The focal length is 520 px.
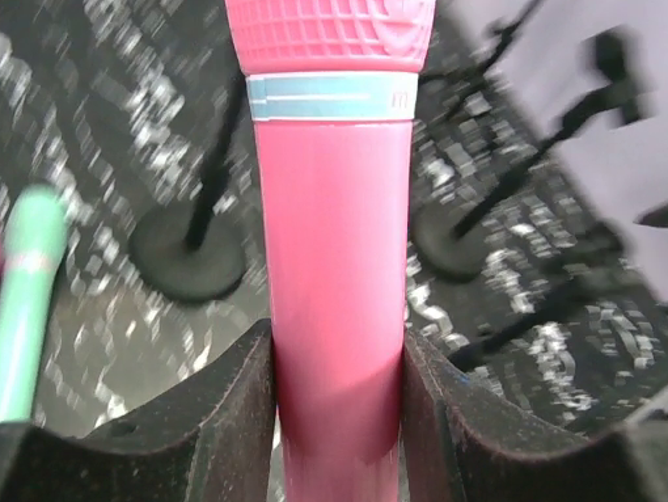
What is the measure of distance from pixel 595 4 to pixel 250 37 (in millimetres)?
831

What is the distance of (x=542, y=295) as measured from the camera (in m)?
0.645

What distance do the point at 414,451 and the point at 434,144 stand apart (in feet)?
2.130

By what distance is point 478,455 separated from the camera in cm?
6.0

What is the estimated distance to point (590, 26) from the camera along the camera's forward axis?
2.515 ft

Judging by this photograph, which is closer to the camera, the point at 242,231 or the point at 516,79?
the point at 242,231

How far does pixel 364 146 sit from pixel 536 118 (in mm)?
846

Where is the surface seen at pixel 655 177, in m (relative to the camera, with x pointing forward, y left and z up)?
(0.729, -0.464, 0.106)

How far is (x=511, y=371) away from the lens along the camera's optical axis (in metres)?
0.566

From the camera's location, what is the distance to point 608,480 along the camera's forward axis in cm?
3.5

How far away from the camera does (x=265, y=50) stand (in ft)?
0.319

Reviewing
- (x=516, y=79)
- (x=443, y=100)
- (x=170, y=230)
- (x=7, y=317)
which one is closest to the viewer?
(x=7, y=317)

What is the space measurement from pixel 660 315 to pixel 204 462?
816 millimetres

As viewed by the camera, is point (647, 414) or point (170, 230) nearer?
point (170, 230)

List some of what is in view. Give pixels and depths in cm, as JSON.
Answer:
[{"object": "pink microphone", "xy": [335, 282], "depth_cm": 11.1}, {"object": "mint green microphone", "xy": [21, 302], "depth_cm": 38.5}]

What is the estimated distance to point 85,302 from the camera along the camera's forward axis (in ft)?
1.425

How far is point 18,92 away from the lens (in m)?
0.513

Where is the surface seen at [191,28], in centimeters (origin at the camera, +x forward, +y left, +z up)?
(65.4, 17.8, 27.8)
